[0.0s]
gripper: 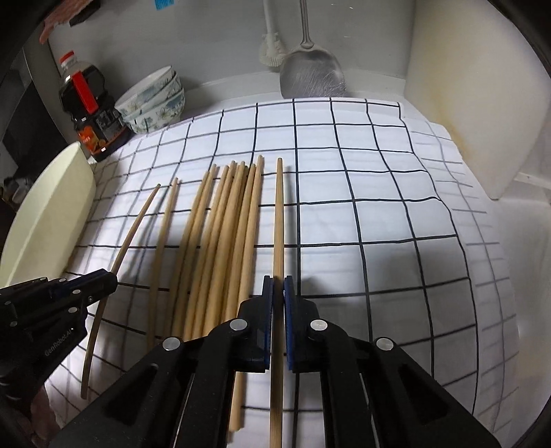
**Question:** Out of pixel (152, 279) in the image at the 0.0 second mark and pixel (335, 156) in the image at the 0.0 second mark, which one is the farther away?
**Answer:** pixel (335, 156) in the image at the 0.0 second mark

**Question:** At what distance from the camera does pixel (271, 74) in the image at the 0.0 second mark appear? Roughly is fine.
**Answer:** 292 mm

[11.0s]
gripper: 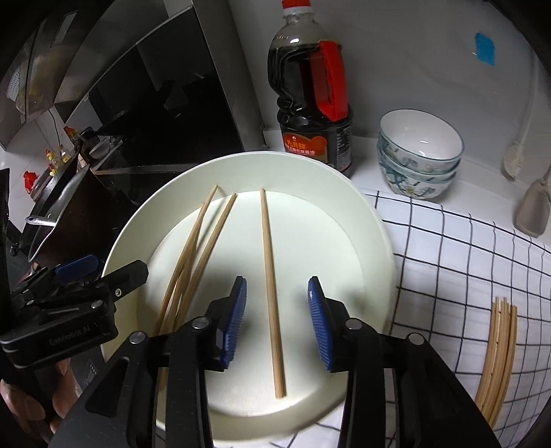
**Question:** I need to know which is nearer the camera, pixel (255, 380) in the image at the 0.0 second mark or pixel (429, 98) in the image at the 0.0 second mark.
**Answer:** pixel (255, 380) in the image at the 0.0 second mark

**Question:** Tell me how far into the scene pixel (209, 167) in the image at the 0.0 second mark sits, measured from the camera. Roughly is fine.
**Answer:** 217 mm

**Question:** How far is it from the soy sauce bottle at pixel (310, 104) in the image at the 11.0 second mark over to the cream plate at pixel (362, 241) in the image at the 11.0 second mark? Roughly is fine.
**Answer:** 165 mm

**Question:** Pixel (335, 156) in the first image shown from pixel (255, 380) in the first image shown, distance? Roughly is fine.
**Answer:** 209 mm

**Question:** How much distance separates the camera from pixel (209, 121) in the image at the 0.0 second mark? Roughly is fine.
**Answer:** 242 mm

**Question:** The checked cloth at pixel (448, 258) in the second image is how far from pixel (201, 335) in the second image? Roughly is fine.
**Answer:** 262 mm

